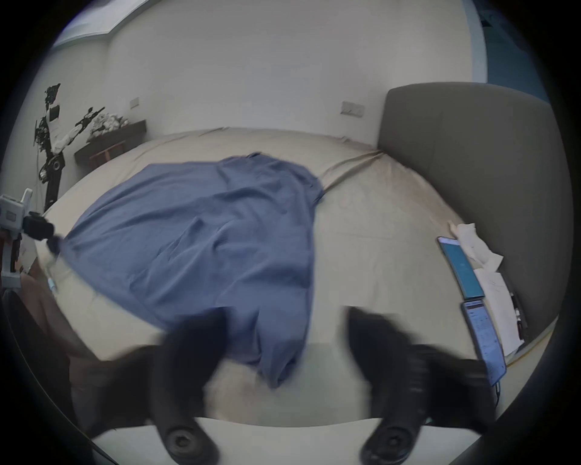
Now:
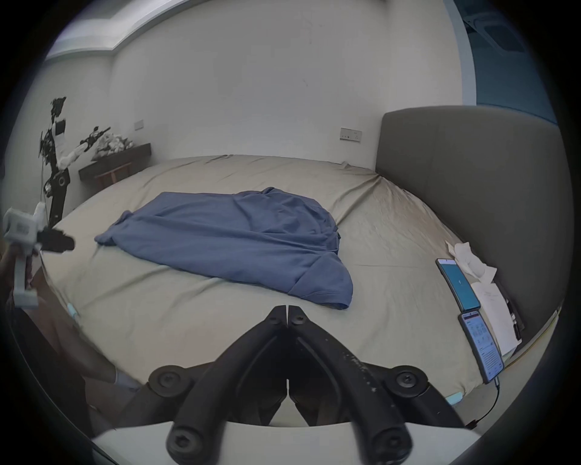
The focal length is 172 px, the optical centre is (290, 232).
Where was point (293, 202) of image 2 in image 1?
[278, 166]
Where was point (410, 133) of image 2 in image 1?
[414, 109]
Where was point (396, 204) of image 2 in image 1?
[396, 178]
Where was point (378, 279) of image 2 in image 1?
[367, 251]
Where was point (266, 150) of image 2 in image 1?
[263, 122]
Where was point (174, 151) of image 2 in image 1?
[169, 127]
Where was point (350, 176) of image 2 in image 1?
[348, 149]
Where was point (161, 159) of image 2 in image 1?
[156, 135]
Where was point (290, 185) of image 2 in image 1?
[282, 153]
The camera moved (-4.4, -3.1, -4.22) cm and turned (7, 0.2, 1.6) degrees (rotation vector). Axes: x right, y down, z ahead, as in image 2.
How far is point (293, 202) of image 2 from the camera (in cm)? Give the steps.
In image 1: (278, 166)
Lens distortion: small
With the camera's turn undone = (278, 166) rotated by (-7, -0.2, -1.6) degrees = (276, 189)
Disparity in x = 276 − 293 = -17 px
Pixels from centre = 276 − 290 = -14 px
Depth = (focal length × move right − pixels from centre × move ahead) / disparity = (172 × (-4.4) − (-14) × (-4.22)) / (-17) = (-756.8 − 59.08) / (-17) = -815.88 / (-17) = 48.0 cm
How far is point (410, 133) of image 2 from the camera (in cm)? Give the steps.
In image 1: (414, 109)
Lens distortion: too large to triangulate
Depth ≈ 71.1 cm
